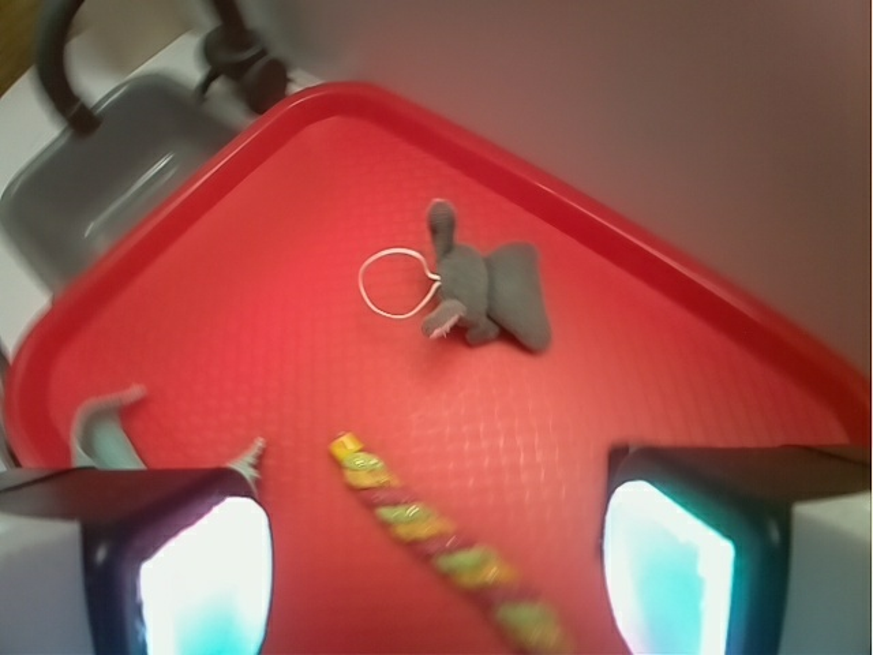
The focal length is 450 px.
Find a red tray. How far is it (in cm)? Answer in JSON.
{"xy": [225, 306], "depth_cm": 26.5}
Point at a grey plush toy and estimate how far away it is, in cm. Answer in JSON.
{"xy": [493, 292], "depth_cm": 24.2}
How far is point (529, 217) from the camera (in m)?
0.275
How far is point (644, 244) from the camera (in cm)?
24.9
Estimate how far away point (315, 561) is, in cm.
21.6
